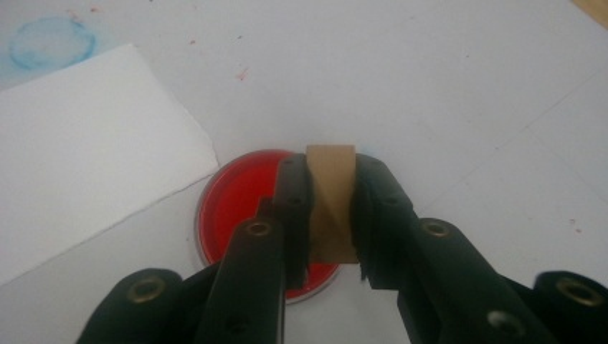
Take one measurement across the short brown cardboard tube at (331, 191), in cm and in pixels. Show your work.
Actual size ≈ 3.6 cm
Opposite edges: (331, 145), (332, 262)
Size in pixels = √((332 − 331)² + (262 − 145)²) = 117 px
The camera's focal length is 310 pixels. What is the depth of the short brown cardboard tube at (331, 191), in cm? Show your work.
Depth = focal length × actual size ÷ size in pixels = 310 × 3.6 ÷ 117 = 9.5 cm
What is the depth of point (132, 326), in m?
0.051
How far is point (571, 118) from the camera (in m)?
0.230
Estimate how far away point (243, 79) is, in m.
0.206
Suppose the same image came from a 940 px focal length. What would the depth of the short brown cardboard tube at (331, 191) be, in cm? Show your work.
Depth = focal length × actual size ÷ size in pixels = 940 × 3.6 ÷ 117 = 28.9 cm
